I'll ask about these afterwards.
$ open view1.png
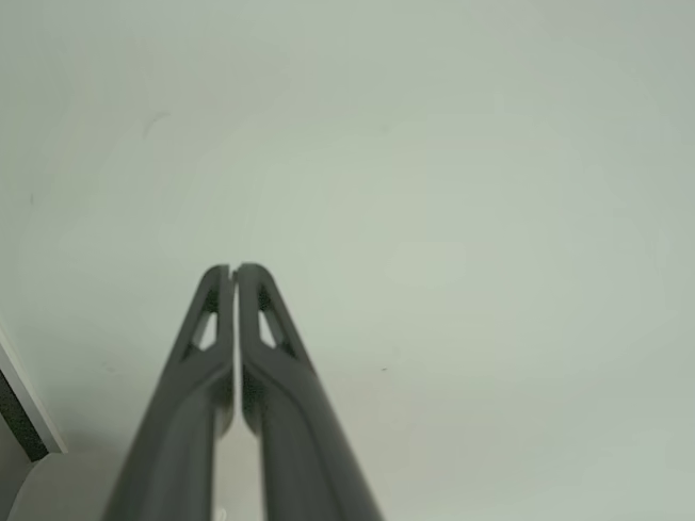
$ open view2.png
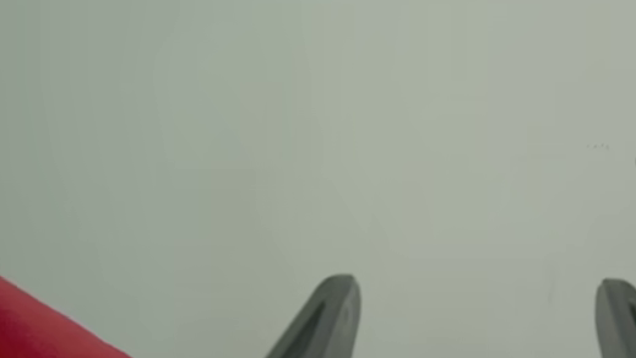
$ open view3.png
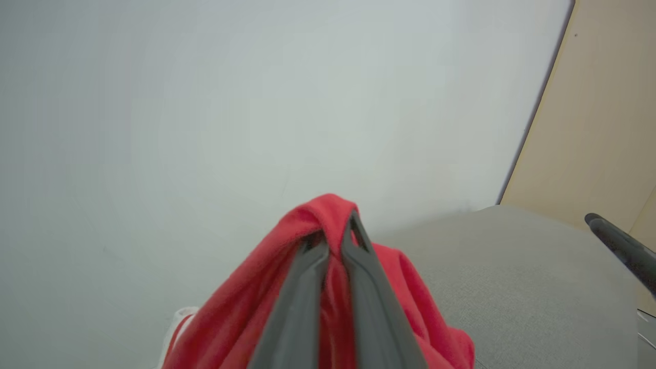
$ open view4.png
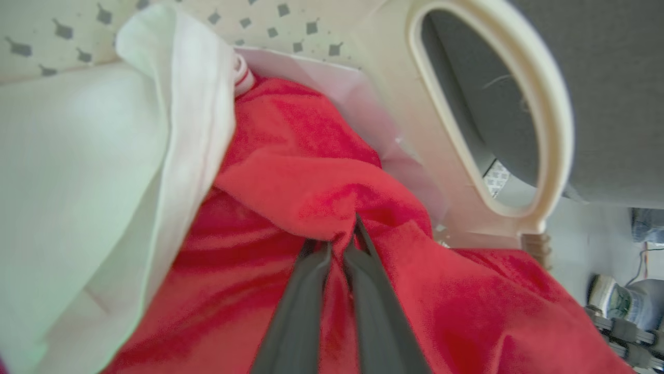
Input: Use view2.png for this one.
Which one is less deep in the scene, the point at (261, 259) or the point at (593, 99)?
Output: The point at (593, 99).
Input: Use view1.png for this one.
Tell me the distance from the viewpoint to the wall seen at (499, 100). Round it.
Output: 57 cm.
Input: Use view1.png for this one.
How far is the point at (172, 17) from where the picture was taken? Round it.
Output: 46 cm.
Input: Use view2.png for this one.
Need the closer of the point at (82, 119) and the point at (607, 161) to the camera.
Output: The point at (607, 161).
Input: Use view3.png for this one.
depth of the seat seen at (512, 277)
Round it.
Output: 57 cm.
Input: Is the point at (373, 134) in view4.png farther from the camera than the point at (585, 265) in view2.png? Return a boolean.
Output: False
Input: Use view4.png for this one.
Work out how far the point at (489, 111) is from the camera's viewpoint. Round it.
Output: 21 cm.
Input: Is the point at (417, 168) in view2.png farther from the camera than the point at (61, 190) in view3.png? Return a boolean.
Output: True
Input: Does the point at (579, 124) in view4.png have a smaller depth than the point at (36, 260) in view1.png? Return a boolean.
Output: True
